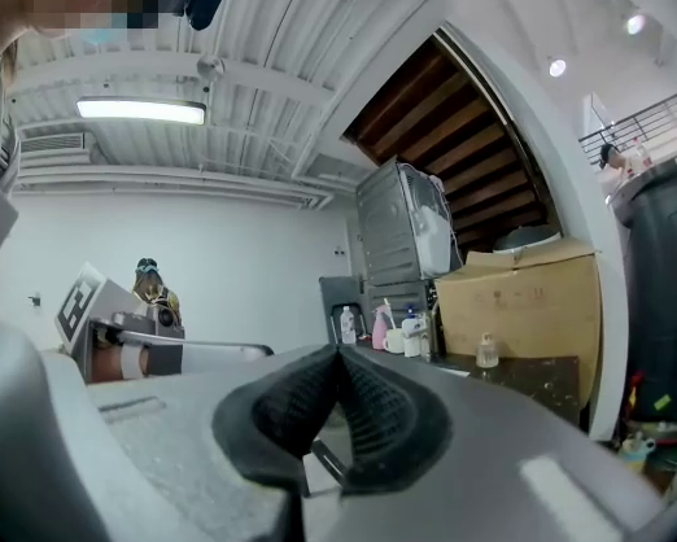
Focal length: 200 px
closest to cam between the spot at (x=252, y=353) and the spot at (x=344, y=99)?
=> the spot at (x=252, y=353)
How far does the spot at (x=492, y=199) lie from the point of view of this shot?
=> approx. 1.76 m
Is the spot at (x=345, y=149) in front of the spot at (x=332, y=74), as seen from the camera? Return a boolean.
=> false
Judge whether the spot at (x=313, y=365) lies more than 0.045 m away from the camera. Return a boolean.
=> true
